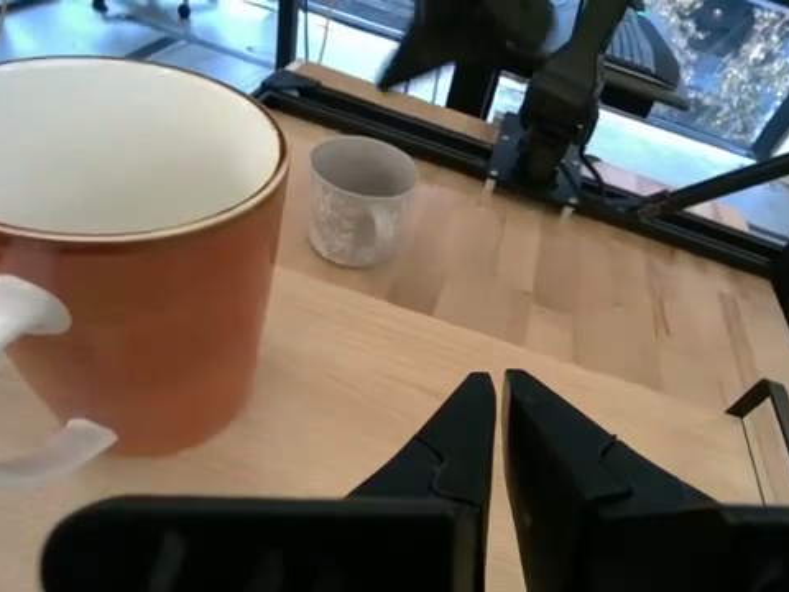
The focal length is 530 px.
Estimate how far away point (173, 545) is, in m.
0.034
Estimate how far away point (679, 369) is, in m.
0.561
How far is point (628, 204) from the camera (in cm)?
72.9
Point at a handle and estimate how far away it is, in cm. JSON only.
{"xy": [7, 309], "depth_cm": 11.9}
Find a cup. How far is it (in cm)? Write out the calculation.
Location: (102, 163)
Opposite edges: (101, 58), (101, 451)
Apparent size = 451 - 58 = 393 px
True size ≈ 13.1 cm
Depth = focal length · true size / apparent size = 530 · 13.1 / 393 = 17.7 cm
